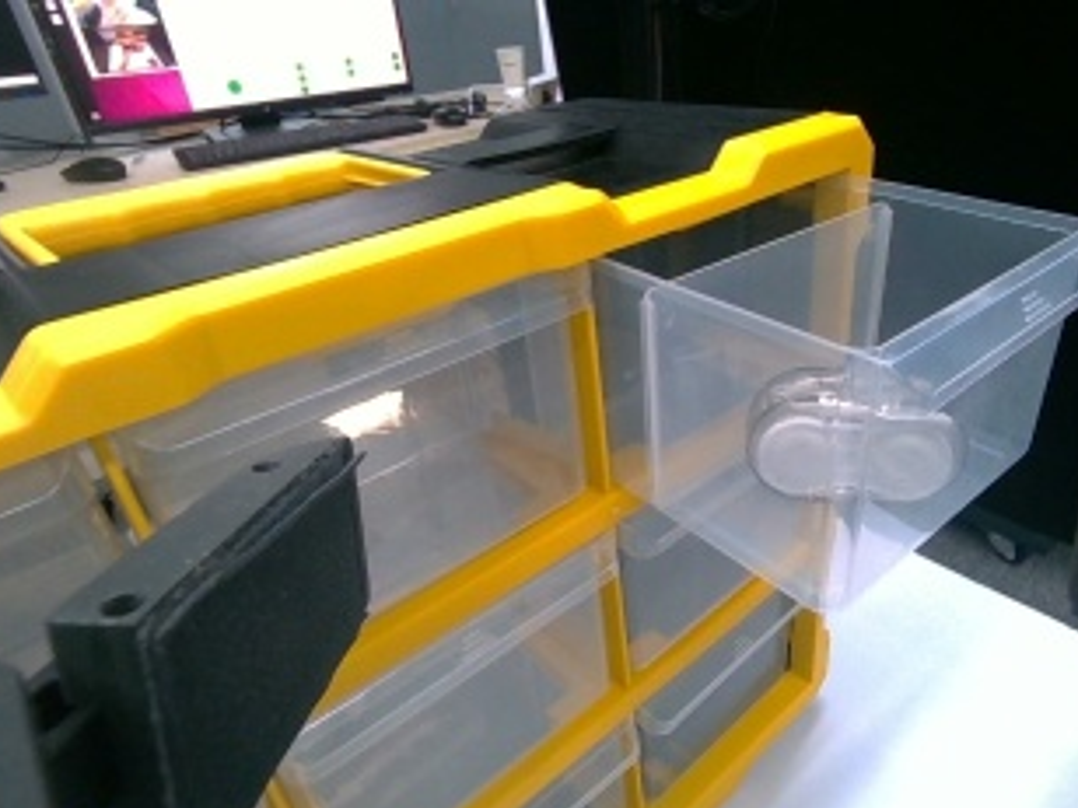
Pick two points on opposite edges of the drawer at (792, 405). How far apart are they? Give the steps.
Actual size: about 13.5 cm
Endpoints: (621, 464), (1072, 310)
Size in the image = sqrt((1072 - 621)^2 + (464 - 310)^2) = 477 px
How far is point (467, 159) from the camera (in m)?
0.247
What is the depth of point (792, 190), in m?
0.273
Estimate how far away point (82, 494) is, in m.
0.146
